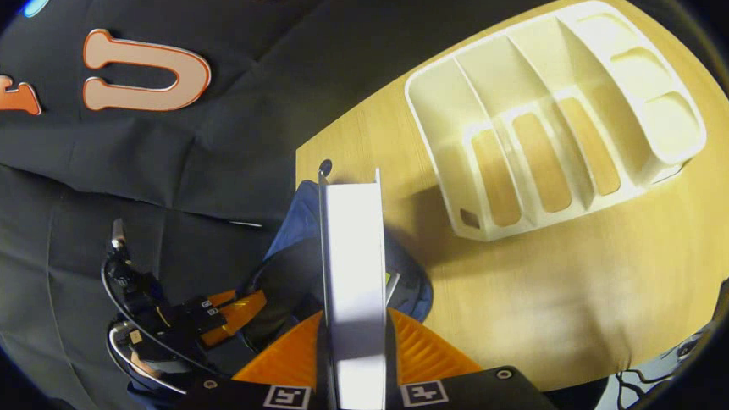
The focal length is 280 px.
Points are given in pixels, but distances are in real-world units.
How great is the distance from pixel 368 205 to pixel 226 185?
81.7 cm

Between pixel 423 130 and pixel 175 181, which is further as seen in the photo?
pixel 175 181

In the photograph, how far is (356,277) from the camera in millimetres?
129

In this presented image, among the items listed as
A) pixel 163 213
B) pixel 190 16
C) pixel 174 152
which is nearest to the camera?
pixel 190 16

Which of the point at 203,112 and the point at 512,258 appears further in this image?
the point at 203,112

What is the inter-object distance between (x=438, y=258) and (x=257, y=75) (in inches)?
21.30

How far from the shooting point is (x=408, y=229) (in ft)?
1.72

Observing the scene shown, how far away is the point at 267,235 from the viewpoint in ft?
3.48

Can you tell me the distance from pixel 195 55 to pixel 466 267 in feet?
2.09

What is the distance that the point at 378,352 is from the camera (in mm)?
124

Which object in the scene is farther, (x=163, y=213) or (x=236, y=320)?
(x=163, y=213)

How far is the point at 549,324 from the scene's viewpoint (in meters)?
0.30

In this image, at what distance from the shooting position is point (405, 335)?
11.4 centimetres

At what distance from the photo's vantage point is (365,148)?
65.0cm

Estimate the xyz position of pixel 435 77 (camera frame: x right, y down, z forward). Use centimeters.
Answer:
(10.1, -19.6, 32.9)

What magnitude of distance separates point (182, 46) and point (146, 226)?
67.1 centimetres

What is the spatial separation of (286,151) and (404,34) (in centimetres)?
50.4

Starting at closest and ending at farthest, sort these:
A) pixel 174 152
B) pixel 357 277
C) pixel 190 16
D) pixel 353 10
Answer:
1. pixel 357 277
2. pixel 190 16
3. pixel 353 10
4. pixel 174 152

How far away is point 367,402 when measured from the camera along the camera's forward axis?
0.395ft

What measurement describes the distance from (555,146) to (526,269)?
218 mm

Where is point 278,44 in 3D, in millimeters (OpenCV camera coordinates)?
(-151, -333, 401)

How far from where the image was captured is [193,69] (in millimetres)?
389

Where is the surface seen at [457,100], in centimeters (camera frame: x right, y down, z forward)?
(14.6, -18.0, 37.6)
